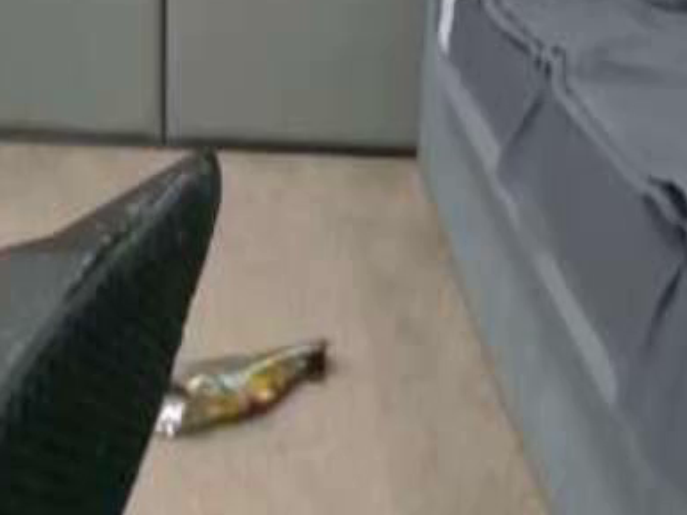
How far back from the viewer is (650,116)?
0.535 m

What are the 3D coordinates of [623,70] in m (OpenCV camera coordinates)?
(0.208, -0.105, 0.623)

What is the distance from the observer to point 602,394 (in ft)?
1.758

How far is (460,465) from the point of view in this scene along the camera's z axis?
775 mm

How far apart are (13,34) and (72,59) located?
78 mm

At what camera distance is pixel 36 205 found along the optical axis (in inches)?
48.04

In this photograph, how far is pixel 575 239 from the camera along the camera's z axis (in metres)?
0.559

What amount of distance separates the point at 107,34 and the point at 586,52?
0.867 m

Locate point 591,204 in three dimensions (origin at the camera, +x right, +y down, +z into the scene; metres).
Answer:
(0.156, -0.025, 0.535)

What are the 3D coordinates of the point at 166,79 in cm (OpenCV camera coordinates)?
(-25.6, -20.1, 135.9)

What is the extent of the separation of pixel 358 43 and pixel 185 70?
0.255 metres

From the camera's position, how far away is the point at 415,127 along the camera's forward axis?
138.3cm

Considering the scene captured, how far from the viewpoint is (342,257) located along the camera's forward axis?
109.2cm

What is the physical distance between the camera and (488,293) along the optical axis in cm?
86.8

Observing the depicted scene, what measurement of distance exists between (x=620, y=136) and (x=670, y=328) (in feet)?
0.378

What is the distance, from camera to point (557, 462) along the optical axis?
0.667 m
